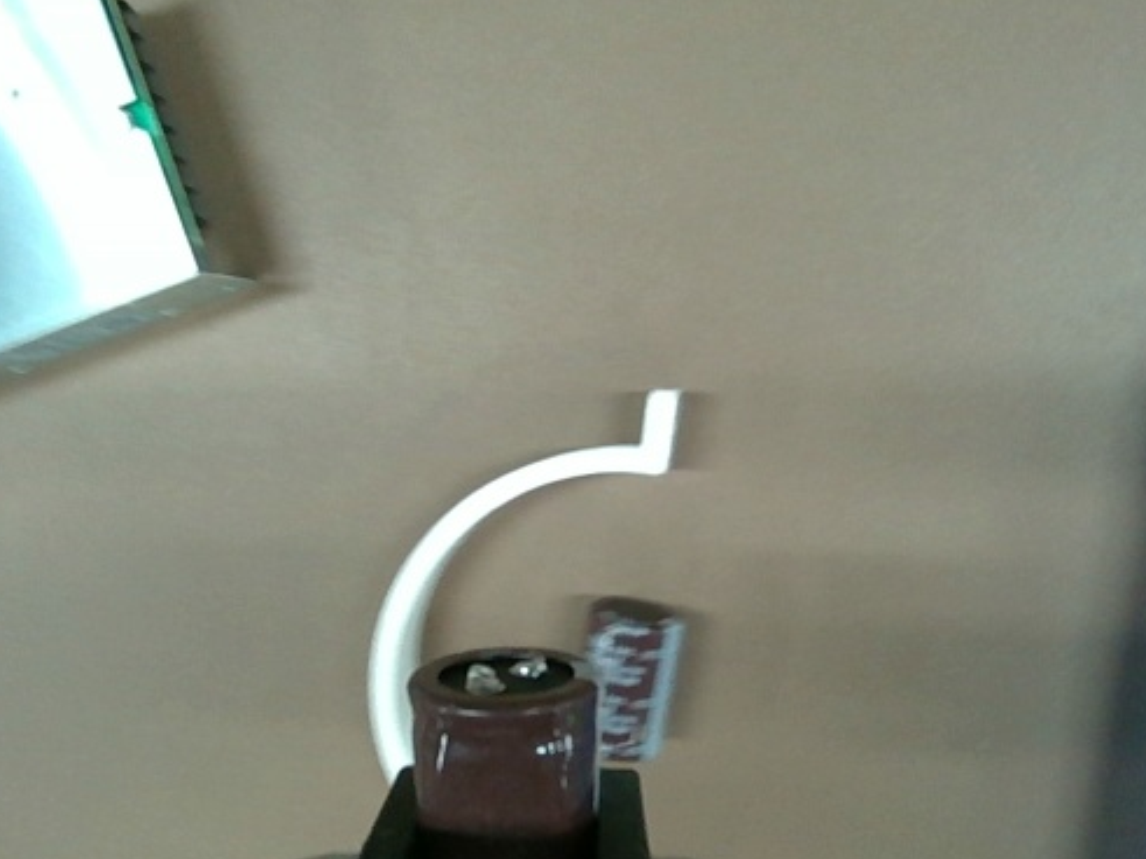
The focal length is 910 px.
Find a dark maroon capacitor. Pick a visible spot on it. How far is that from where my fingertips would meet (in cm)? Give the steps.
Where the fingertips would meet: pixel (515, 851), depth: about 16.4 cm
Dark maroon capacitor: pixel (505, 720), depth: about 13.1 cm
Forward = object depth - fingertip depth = 13.1 - 16.4 = -3.3 cm
Right of the fingertips: about 0.1 cm
Down from the fingertips: about -3.2 cm
Distance = sqrt(forward^2 + right^2 + down^2) = sqrt((-3.3)^2 + 0.1^2 + (-3.2)^2) = 4.6 cm
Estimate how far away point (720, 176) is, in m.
0.278
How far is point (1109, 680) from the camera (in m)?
0.287
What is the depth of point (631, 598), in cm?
30.5
